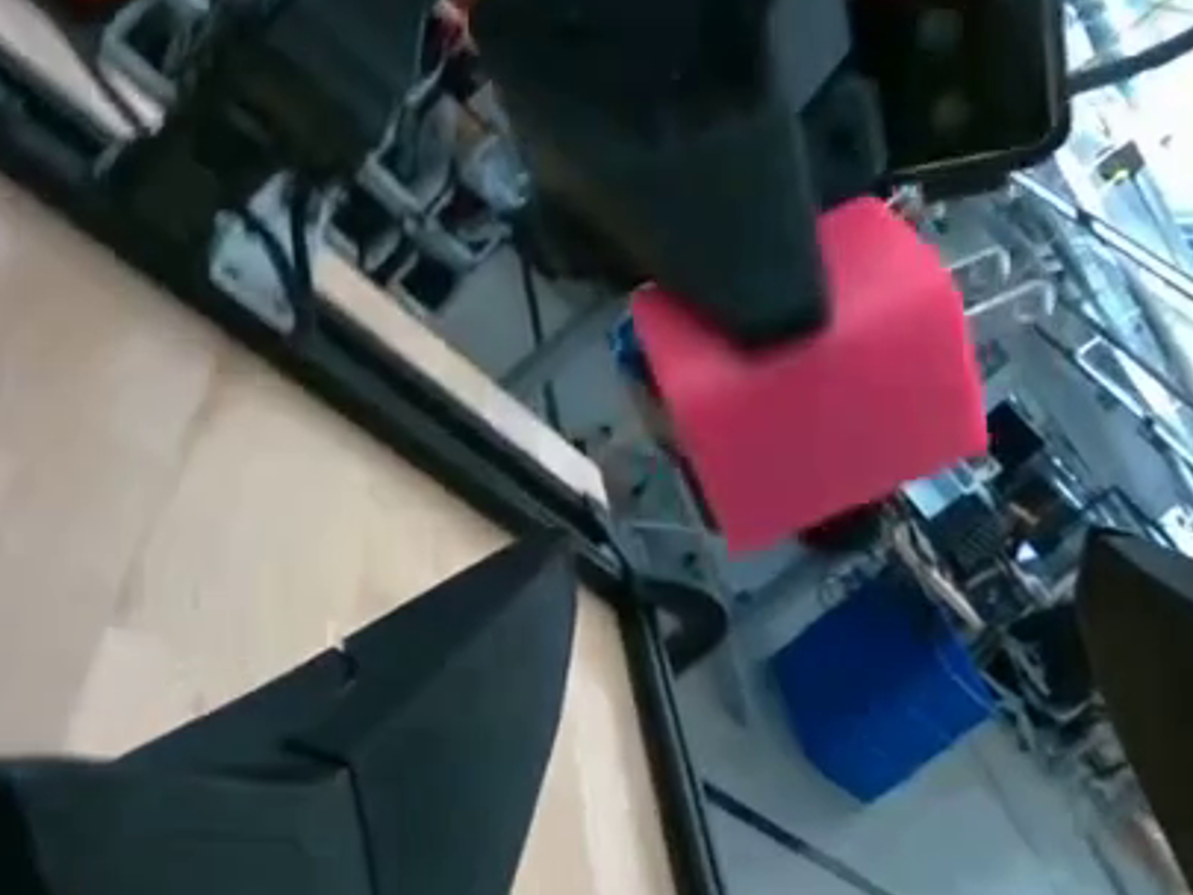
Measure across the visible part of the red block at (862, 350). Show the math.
Actual span ~ 3.9 cm
Endpoints: (676, 431), (963, 307)
Span in pixels = sqrt((963 - 676)**2 + (431 - 307)**2) = 313 px
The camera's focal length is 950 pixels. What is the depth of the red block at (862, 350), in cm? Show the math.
Depth = focal length * actual span / span in pixels = 950 * 3.9 / 313 = 11.8 cm
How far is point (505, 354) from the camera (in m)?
3.280
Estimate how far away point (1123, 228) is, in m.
4.931
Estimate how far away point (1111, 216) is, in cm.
495.4
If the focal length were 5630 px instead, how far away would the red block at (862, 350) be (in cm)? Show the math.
Depth = focal length * actual span / span in pixels = 5630 * 3.9 / 313 = 70.2 cm
